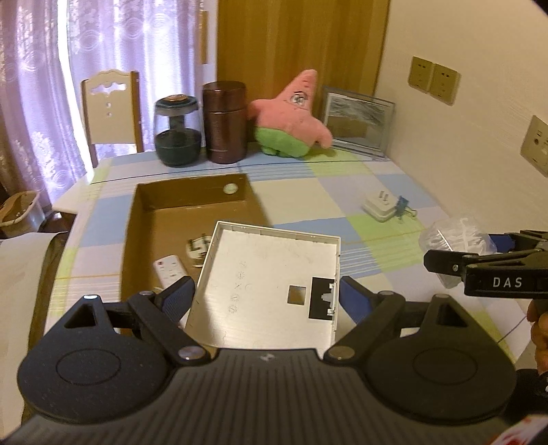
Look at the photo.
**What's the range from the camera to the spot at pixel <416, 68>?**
Maybe 20.0 in.

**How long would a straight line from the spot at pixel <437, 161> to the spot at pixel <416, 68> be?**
10.1 in or so.

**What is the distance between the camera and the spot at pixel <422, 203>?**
I'd estimate 21.6 in.

